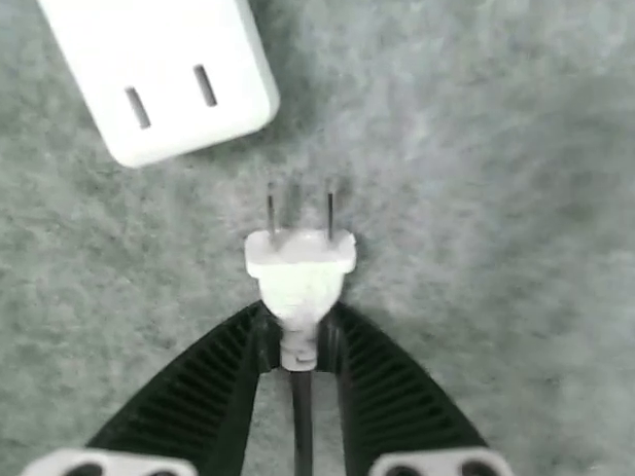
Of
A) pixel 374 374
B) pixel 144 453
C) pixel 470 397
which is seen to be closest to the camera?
pixel 144 453

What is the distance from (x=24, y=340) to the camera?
12.6cm

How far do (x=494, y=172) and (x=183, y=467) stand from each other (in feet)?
0.280

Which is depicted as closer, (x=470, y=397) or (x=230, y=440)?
(x=230, y=440)

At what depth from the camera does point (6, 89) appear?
0.322 feet

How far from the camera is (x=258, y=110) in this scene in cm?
8.0

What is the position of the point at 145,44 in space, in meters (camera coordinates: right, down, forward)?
(-0.028, -0.031, 0.076)

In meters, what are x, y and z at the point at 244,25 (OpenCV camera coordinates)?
(-0.012, -0.035, 0.076)

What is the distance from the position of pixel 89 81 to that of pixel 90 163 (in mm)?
31

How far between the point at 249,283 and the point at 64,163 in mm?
50

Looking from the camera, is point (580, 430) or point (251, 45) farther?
point (580, 430)

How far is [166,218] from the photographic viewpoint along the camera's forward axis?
0.362 feet

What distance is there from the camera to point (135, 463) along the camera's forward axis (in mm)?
73

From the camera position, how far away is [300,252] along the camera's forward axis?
107 mm

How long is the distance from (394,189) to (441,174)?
1.1cm

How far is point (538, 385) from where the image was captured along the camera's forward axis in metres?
0.131

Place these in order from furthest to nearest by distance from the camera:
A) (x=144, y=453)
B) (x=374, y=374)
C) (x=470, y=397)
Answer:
(x=470, y=397) > (x=374, y=374) > (x=144, y=453)

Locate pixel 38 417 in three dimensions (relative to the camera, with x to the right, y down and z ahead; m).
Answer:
(-0.082, 0.053, 0.137)

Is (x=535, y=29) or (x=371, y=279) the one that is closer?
(x=535, y=29)

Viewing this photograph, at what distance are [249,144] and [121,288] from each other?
5.1 centimetres

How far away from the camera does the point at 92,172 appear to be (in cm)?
10.6

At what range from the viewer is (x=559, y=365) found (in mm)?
128

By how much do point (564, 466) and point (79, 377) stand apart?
149mm
